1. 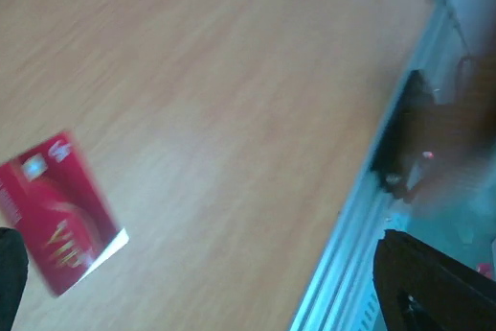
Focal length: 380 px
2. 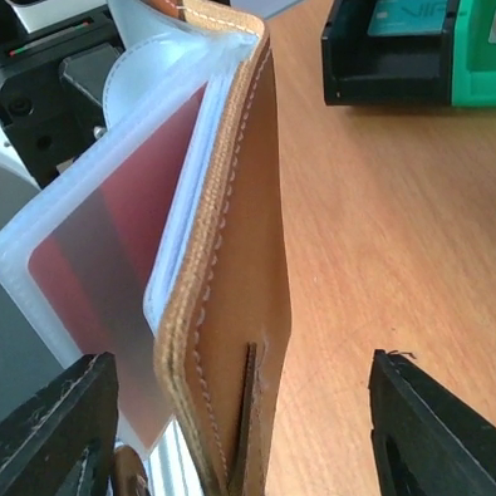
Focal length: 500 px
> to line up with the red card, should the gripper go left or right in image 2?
Left
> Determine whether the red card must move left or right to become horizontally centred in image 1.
Right
